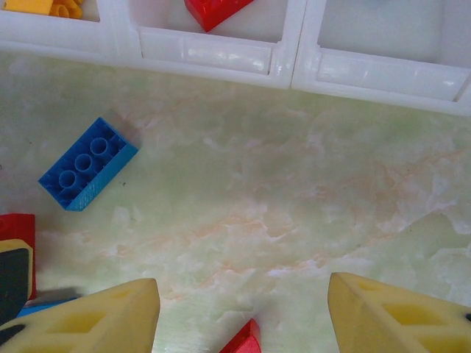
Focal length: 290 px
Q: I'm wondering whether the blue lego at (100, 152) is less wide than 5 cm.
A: yes
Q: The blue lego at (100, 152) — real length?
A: 6.5 cm
